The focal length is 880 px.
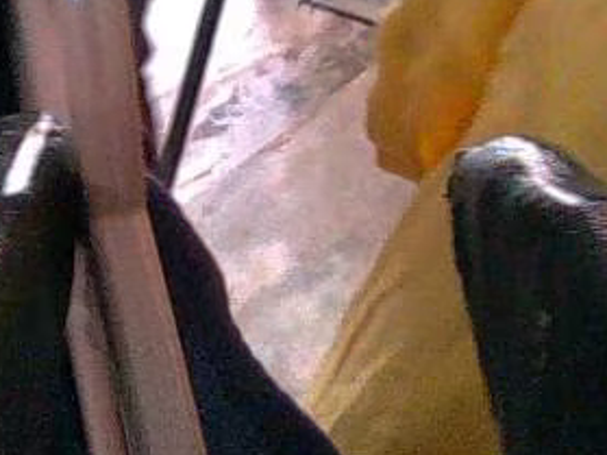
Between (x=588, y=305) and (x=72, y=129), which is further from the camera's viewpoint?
(x=72, y=129)

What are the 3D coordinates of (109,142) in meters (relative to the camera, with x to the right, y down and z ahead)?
(-0.021, -0.009, 0.096)

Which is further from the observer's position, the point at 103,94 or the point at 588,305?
the point at 103,94

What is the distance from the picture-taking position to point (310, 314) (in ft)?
3.223

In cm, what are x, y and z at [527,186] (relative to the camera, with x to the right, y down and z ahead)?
(2.1, -0.4, 8.6)

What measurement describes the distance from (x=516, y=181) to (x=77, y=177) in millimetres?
45

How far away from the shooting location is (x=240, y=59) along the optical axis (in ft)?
3.931

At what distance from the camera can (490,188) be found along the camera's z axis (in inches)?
3.67

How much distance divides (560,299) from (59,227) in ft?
0.155

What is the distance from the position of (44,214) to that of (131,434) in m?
0.033

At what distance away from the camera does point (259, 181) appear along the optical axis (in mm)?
1078

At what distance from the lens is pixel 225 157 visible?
108.8 cm

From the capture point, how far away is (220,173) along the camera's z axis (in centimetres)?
107.2

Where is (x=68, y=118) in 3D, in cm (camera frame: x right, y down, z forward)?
(-2.7, -1.2, 9.8)

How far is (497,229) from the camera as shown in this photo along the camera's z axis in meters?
0.091

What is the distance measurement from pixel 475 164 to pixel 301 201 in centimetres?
97.5

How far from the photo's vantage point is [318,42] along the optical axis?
49.26 inches

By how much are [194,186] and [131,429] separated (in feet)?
3.138

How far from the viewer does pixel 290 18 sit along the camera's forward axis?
1272 mm

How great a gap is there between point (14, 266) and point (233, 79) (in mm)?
1126

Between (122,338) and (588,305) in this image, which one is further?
(122,338)
